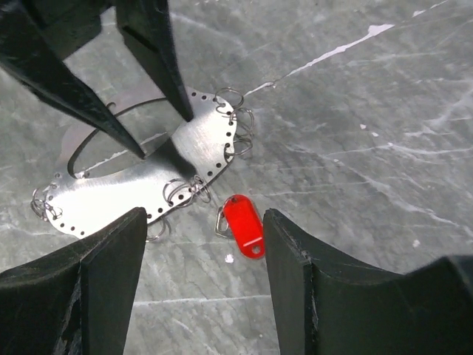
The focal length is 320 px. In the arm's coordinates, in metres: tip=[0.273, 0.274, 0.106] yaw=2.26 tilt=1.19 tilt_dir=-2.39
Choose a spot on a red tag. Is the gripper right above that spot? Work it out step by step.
Red tag: at (240, 214)
Spot straight below the gripper: (227, 240)
Offset right in the image ~ 0.010 m
Offset up in the image ~ 0.019 m
Image right, in the arm's axes = (cos(yaw), sin(yaw)) = (cos(2.26), sin(2.26)) = (-0.636, 0.772)
Image up, in the arm's axes = (-sin(yaw), cos(yaw)) = (-0.772, -0.636)
Move = offset right * image right + offset up * image up = 0.010 * (-0.636, 0.772) + 0.019 * (-0.772, -0.636) = (-0.021, -0.004) m
New position = tip + move = (0.273, 0.274) + (-0.021, -0.004) = (0.252, 0.270) m
Length of the move = sqrt((-0.021)**2 + (-0.004)**2) = 0.021 m
Lined up (within 0.02 m)? 0.021 >= 0.02, so no
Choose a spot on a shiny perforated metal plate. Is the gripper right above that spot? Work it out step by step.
Shiny perforated metal plate: at (90, 200)
Spot straight below the gripper: (227, 240)
Offset right in the image ~ -0.113 m
Offset up in the image ~ 0.034 m
Image right, in the arm's axes = (cos(yaw), sin(yaw)) = (cos(2.26), sin(2.26)) = (-0.636, 0.772)
Image up, in the arm's axes = (-sin(yaw), cos(yaw)) = (-0.772, -0.636)
Move = offset right * image right + offset up * image up = -0.113 * (-0.636, 0.772) + 0.034 * (-0.772, -0.636) = (0.046, -0.109) m
New position = tip + move = (0.273, 0.274) + (0.046, -0.109) = (0.319, 0.165) m
Length of the move = sqrt(0.046**2 + (-0.109)**2) = 0.118 m
Lined up (within 0.02 m)? 0.118 >= 0.02, so no
